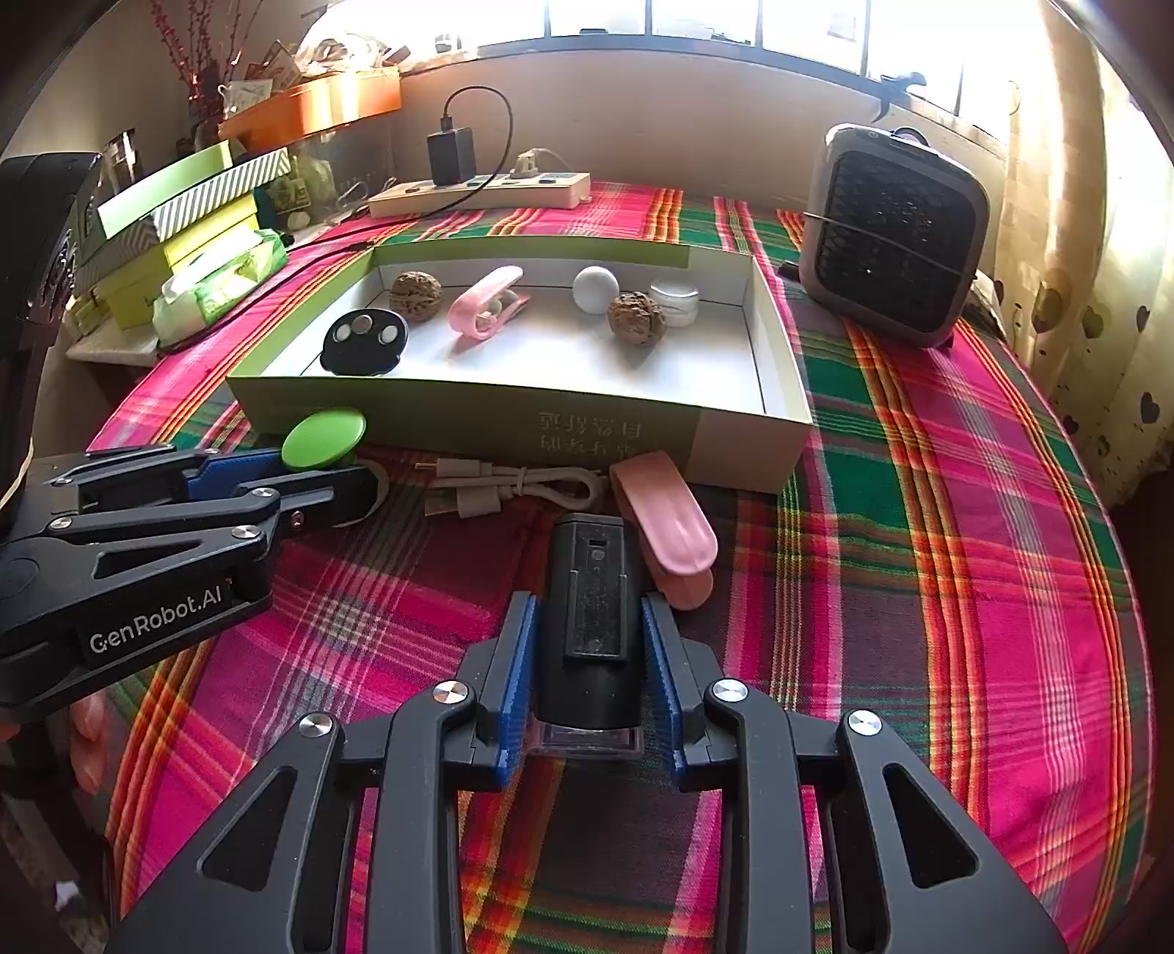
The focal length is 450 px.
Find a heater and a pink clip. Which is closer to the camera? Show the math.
Heater: at (892, 235), depth ≈ 18.9 cm
Pink clip: at (665, 522), depth ≈ 12.3 cm
Depths: 12.3 < 18.9
Closer: pink clip
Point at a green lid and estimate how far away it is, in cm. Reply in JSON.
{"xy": [325, 439], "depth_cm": 13.4}
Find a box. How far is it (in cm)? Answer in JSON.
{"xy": [470, 419], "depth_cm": 15.3}
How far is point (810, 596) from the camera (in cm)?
13.1
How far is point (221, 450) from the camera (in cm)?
18.0
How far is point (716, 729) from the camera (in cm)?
7.3
